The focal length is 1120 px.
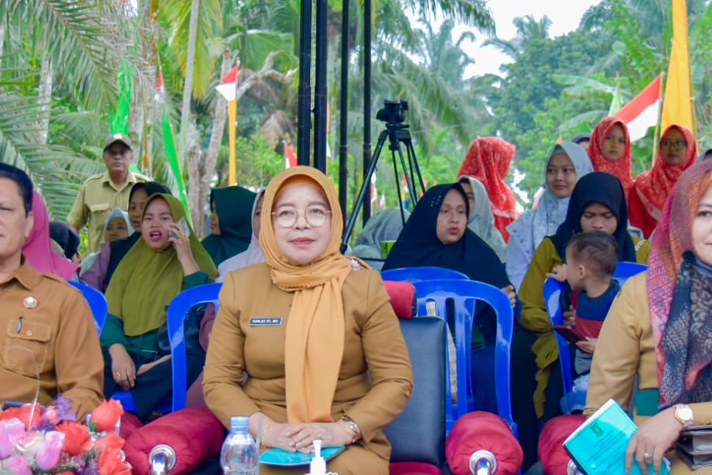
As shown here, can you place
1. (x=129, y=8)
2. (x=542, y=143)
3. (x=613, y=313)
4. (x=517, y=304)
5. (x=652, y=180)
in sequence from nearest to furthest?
(x=613, y=313)
(x=517, y=304)
(x=652, y=180)
(x=129, y=8)
(x=542, y=143)

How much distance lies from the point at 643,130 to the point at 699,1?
18.8 metres

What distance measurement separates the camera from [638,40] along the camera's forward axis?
20264 millimetres

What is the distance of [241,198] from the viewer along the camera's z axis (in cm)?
573

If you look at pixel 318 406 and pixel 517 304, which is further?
pixel 517 304

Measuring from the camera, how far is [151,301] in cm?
491

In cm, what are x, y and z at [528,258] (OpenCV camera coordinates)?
(96, 12, 624)

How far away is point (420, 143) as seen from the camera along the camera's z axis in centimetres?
2921

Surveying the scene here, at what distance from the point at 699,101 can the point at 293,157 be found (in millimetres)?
9012

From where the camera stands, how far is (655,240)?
11.1 ft

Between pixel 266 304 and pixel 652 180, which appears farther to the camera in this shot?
pixel 652 180

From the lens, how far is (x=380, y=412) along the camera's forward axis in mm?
3322

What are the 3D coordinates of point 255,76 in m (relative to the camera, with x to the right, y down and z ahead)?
(-2.28, -3.66, 25.37)

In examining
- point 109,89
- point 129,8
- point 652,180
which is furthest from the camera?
point 129,8

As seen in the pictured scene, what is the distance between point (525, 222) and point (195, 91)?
12.9 meters

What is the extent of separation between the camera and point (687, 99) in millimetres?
16910

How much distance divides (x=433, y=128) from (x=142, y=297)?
79.1 feet

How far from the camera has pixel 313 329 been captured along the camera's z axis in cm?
337

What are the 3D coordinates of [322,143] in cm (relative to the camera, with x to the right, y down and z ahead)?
(-17, -47, 558)

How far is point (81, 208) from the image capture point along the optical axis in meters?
8.02

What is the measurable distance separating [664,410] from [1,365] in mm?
1926

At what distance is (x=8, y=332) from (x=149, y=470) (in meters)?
0.59
